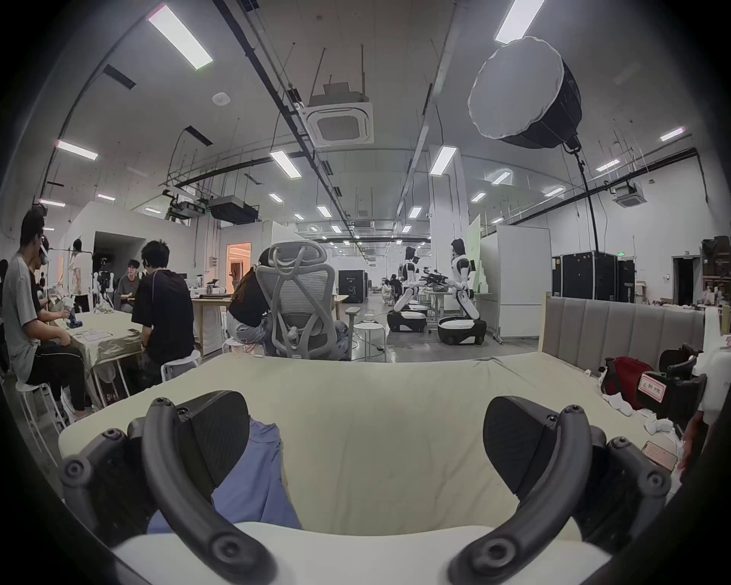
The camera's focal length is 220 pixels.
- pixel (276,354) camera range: 1.41 metres
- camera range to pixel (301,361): 1.11 metres
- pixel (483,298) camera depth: 3.48 metres
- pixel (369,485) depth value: 0.34 metres
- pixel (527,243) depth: 2.65 metres
